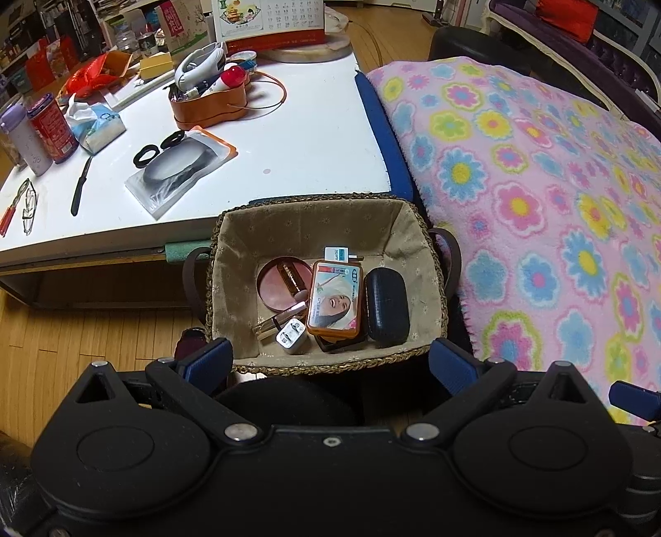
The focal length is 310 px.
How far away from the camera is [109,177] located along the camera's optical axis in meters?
0.41

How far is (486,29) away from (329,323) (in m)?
2.39

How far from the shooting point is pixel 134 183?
39.0 cm

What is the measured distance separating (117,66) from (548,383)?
100.5cm

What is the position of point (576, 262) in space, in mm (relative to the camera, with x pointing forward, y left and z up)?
(247, -252, 8)

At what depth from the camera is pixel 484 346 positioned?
0.27 meters

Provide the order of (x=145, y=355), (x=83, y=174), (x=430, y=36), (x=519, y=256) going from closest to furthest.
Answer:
(x=519, y=256) → (x=83, y=174) → (x=145, y=355) → (x=430, y=36)

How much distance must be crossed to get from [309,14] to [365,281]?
2.012 feet

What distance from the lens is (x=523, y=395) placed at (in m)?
0.08

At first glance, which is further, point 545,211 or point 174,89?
point 174,89

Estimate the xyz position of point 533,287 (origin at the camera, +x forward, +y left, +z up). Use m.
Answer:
(0.254, -0.194, -0.017)

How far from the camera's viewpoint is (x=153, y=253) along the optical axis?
413mm

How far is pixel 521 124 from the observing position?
0.36 meters

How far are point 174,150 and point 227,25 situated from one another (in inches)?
13.52

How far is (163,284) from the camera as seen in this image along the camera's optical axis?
2.013ft

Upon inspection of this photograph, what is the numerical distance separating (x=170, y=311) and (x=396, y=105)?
60.7 centimetres

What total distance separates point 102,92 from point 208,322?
0.77 meters

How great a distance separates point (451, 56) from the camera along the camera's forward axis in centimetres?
81.2

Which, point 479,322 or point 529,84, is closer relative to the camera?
point 479,322

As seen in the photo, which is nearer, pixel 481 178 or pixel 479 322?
pixel 479 322

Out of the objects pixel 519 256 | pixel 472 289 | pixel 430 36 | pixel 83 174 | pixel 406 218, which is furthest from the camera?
pixel 430 36

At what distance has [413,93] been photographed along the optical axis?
429 mm

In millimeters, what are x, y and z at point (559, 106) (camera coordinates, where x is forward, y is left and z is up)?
(431, -457, 332)
